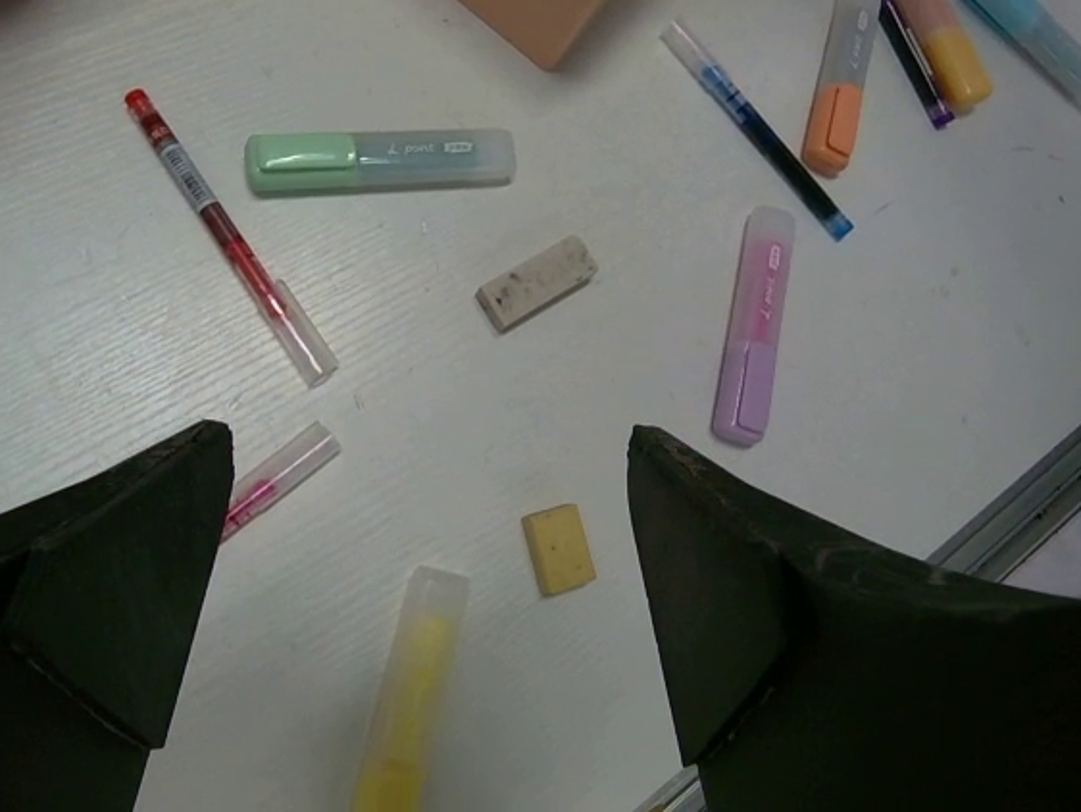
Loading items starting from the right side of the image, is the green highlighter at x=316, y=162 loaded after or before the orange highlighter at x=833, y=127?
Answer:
after
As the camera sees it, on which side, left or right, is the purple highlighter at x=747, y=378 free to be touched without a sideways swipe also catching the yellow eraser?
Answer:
right
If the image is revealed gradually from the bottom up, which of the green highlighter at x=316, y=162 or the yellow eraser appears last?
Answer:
the green highlighter
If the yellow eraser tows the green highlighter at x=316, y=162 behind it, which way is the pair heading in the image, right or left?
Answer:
right
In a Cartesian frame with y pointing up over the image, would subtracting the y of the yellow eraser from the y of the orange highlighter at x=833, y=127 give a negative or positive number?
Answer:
positive
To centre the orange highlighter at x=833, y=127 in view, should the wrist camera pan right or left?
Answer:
right
